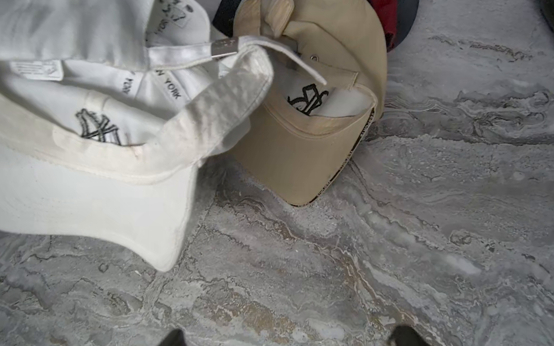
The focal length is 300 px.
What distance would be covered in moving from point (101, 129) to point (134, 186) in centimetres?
4.7

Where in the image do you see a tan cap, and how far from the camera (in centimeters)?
(309,153), 34.4 centimeters

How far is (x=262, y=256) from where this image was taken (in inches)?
14.18

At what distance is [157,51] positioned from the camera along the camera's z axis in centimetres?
22.4

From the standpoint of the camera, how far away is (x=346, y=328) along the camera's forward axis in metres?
0.31

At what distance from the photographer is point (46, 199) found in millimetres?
269

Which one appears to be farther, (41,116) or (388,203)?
(388,203)

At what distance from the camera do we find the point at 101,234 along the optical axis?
0.28m

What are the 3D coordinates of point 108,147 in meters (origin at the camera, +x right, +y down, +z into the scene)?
(-0.122, -0.017, 0.228)

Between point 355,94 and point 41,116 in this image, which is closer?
point 41,116

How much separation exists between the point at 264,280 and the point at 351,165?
0.17 metres

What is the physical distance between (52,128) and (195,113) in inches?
4.28

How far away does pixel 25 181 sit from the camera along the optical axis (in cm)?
26.3

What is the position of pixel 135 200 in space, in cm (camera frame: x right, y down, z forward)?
(-11.5, 2.1, 25.5)

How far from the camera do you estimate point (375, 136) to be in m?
0.38

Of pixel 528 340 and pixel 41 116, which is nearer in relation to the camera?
pixel 41 116

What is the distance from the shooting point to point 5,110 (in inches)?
8.76

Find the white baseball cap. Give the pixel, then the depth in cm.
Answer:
(63, 185), 25.9 cm

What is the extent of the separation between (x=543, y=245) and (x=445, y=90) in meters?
0.20
